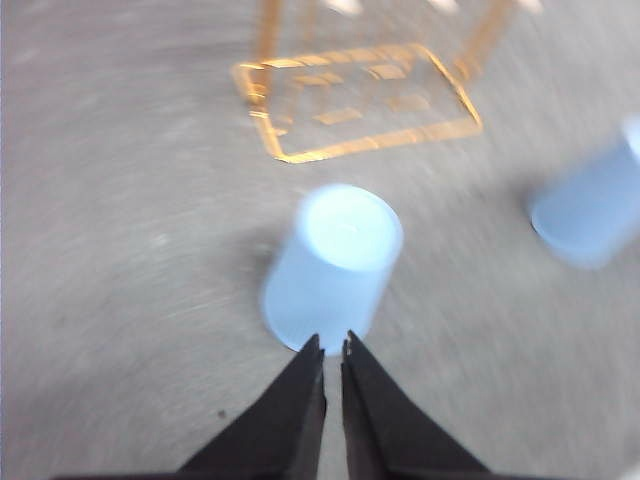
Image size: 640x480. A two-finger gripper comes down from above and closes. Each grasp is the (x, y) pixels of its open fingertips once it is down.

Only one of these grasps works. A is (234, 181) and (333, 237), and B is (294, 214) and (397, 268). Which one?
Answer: B

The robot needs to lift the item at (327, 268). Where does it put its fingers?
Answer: [[264, 242], [406, 262]]

